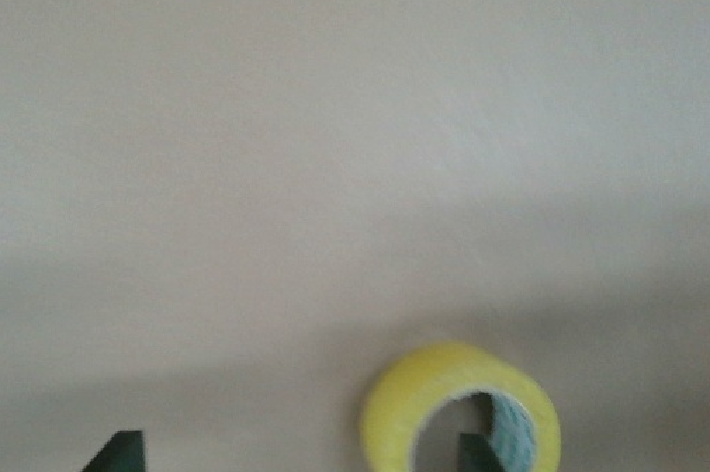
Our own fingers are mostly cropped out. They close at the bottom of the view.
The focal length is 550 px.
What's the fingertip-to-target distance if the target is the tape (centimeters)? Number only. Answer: 15.4
